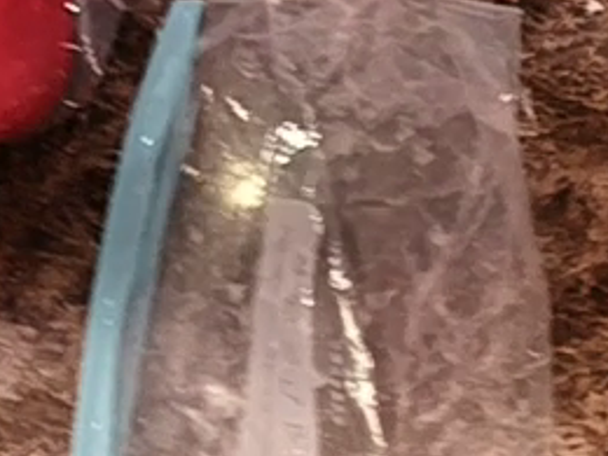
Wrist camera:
* **true distance the point at (x=256, y=134) to the point at (x=588, y=19):** 3.9 inches
* **the point at (x=115, y=291) camera depth:** 9.0 inches
* **closer to camera (the point at (x=588, y=19) vs the point at (x=256, y=134)):** the point at (x=588, y=19)
* **the point at (x=473, y=125) camera distance:** 8.0 inches
* **lens-to-point at (x=330, y=394) distance:** 8.4 inches
* **the point at (x=410, y=415) depth:** 8.0 inches
